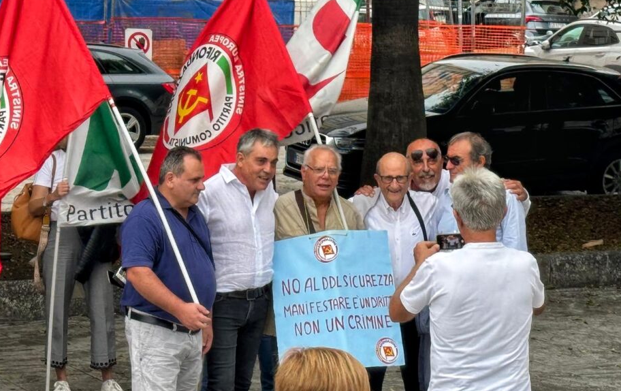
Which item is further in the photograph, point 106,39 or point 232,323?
point 106,39

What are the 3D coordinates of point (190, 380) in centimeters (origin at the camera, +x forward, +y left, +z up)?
(551, 58, -89)

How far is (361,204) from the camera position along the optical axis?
619cm

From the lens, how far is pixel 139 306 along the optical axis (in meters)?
5.35

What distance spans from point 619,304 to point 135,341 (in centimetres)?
569

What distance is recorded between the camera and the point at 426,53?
23987mm

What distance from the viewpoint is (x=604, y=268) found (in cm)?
1049

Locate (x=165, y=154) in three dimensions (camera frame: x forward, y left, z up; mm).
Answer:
(6456, 813, 228)

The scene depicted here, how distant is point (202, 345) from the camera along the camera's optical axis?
549 cm

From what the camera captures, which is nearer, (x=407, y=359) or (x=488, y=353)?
(x=488, y=353)

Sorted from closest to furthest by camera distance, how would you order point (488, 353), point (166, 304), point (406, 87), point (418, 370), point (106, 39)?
point (488, 353), point (166, 304), point (418, 370), point (406, 87), point (106, 39)

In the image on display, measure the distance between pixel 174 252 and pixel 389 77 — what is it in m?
5.27

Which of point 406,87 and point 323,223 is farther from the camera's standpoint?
point 406,87

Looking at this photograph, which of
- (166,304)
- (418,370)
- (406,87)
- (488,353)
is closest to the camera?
(488,353)

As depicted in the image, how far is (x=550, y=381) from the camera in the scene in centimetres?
763

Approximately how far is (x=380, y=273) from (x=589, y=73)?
28.0 ft

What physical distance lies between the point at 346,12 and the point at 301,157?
5957 millimetres

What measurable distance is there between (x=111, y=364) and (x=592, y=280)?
5.14m

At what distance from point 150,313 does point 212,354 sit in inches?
20.5

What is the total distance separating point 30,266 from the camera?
10.1 metres

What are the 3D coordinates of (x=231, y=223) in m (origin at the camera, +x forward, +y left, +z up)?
(5.73, 0.40, -0.14)

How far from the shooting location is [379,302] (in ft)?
19.5

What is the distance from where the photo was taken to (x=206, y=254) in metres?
5.49
